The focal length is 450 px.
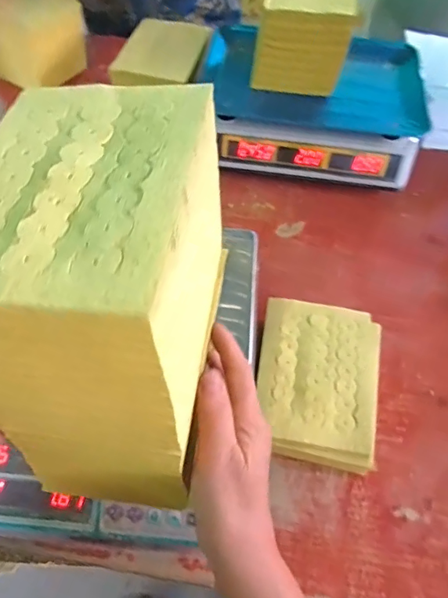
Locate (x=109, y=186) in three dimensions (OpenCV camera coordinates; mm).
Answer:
(-55, -54, 215)

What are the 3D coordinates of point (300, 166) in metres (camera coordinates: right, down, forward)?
(0.115, -0.199, 0.671)

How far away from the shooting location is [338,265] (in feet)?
2.025

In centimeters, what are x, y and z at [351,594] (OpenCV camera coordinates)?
(11.7, 27.2, 41.1)

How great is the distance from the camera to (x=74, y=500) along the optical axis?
1.338 ft

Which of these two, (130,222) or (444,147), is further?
(444,147)

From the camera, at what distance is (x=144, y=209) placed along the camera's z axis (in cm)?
19.9

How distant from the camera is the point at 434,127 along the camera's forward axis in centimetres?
71.8

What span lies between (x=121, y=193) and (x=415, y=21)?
8.677 feet

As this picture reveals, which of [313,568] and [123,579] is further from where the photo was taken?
[123,579]

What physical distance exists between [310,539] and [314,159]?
495 millimetres

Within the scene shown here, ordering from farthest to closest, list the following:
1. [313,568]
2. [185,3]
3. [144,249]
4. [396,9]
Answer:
[396,9] > [185,3] > [313,568] > [144,249]

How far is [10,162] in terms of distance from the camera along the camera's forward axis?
234mm

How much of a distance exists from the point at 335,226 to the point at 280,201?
92 millimetres

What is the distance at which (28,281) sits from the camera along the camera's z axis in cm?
18.2

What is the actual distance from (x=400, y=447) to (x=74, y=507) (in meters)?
0.339

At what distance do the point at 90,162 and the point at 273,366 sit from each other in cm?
29.8

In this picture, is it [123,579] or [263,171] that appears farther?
[123,579]

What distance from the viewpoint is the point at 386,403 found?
0.511m

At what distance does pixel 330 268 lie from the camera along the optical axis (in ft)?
2.024

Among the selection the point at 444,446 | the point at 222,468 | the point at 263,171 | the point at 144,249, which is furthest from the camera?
the point at 263,171

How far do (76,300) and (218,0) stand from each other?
104.6 cm

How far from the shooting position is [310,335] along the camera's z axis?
0.483 metres
